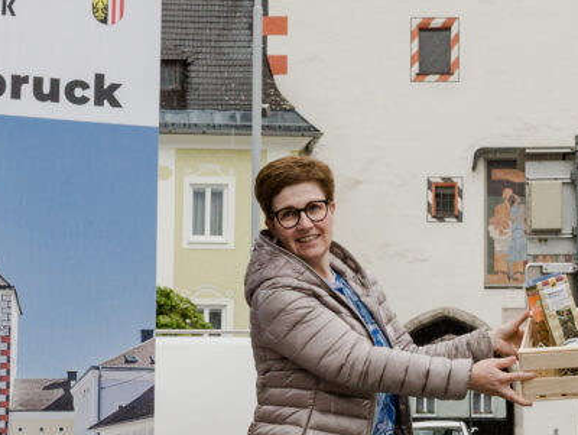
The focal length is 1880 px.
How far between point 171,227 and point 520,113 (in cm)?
785

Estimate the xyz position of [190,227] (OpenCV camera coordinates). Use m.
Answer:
(-2.12, 0.21, 40.48)

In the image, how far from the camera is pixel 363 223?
3982 centimetres

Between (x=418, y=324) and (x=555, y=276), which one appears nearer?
(x=555, y=276)

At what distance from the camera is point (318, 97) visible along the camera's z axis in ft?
132

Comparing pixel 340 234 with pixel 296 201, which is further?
pixel 340 234

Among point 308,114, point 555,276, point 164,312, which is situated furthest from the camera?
point 308,114

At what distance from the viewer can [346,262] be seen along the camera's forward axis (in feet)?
18.4

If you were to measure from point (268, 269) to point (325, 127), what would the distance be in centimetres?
3477

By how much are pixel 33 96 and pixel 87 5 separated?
1.10 feet

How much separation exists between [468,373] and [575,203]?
7.43 meters

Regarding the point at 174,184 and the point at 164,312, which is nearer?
the point at 164,312

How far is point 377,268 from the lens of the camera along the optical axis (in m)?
39.4

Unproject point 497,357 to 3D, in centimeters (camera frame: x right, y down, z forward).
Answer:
(61, 41, 549)

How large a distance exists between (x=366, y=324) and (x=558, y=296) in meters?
0.56

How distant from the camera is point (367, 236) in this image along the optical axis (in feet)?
130

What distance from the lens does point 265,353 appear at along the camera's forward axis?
5.31 m

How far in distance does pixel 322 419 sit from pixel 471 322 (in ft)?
113

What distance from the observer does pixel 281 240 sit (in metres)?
5.41

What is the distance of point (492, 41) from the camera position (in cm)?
3968

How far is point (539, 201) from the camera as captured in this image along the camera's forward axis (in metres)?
13.6

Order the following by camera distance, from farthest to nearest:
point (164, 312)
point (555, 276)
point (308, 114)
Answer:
1. point (308, 114)
2. point (164, 312)
3. point (555, 276)

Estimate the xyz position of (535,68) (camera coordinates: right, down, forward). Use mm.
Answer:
(5214, -3150, 39489)
